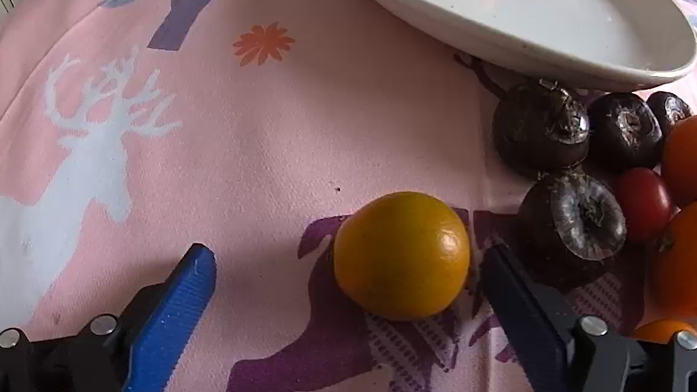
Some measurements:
Question: If I drag the dark wrinkled fruit at x=569, y=218 straight away from the smooth yellow-orange citrus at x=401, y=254, which way does it move in the image, right or left?
Answer: right

Question: If this shot were displayed unmirrored, unlike a selfie preview, is the dark wrinkled fruit at x=569, y=218 on the left or right of the smooth yellow-orange citrus?
Answer: right

